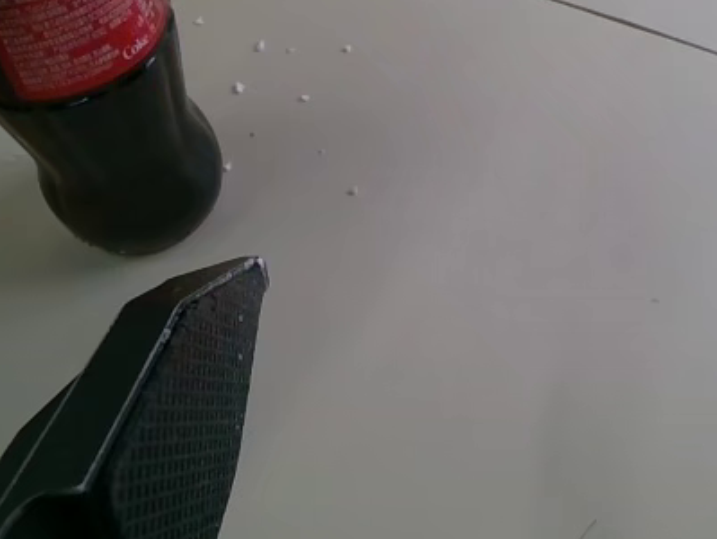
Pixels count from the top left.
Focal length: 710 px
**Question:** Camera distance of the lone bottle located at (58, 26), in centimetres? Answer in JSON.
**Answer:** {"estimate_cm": 15.8}

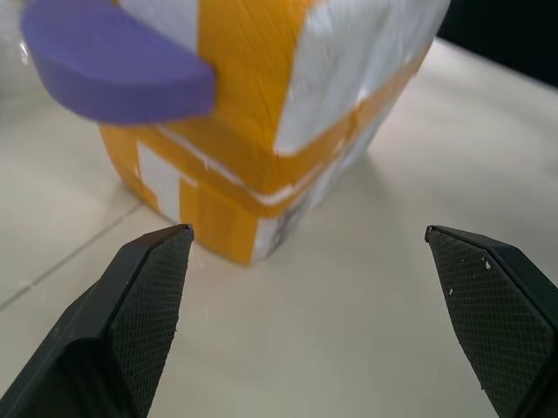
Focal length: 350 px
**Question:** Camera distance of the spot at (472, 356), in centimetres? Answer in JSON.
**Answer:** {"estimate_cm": 8.0}

